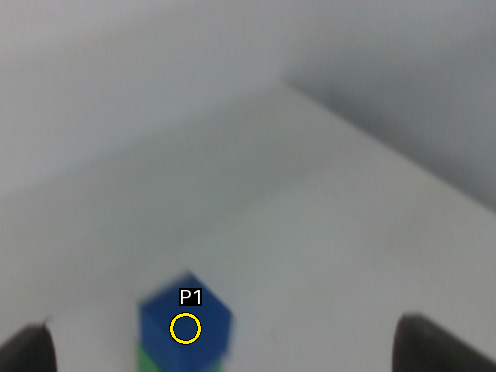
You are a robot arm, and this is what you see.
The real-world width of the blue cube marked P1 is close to 7.0 cm.
